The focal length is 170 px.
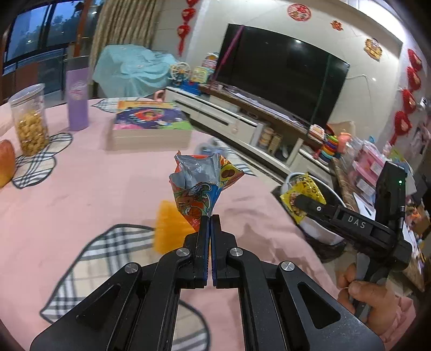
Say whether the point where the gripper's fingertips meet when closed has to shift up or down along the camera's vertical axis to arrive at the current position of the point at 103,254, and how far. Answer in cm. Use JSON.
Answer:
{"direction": "down", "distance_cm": 5.5}

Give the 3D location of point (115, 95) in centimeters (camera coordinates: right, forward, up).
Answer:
(-104.4, 150.4, 93.0)

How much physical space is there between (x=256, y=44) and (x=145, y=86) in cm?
121.4

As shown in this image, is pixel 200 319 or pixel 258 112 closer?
pixel 200 319

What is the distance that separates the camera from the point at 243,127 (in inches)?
54.39

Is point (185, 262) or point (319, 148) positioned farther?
point (319, 148)

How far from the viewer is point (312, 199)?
0.174 metres

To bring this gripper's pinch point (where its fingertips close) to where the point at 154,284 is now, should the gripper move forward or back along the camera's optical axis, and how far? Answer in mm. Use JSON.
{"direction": "back", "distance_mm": 76}

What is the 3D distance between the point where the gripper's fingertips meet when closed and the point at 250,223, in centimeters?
14.5

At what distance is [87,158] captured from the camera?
0.265m

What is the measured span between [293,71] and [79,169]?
5.031ft

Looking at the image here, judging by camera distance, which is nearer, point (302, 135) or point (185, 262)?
point (185, 262)

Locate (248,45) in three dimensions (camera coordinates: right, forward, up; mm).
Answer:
(382, 1155, 1231)

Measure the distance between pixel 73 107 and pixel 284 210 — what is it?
1.743ft

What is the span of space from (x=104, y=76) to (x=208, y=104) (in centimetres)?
141.5

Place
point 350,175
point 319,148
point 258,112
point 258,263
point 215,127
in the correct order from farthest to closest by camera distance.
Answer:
point 215,127
point 258,112
point 319,148
point 350,175
point 258,263

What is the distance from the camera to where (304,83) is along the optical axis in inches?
40.88

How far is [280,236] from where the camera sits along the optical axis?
0.800 feet

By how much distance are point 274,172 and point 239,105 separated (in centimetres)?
67.2

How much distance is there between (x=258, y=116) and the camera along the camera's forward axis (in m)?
1.319

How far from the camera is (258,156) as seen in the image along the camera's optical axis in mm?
1409

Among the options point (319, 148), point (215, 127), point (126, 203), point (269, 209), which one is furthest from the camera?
point (215, 127)

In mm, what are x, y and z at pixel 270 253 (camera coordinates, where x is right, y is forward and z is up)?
(94, 216, -111)

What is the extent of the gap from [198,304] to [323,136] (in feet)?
4.608

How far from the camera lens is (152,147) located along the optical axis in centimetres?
34.0

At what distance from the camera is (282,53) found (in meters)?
1.031

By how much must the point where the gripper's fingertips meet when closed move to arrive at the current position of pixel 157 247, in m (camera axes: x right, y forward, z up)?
(-0.052, 0.029, -0.039)
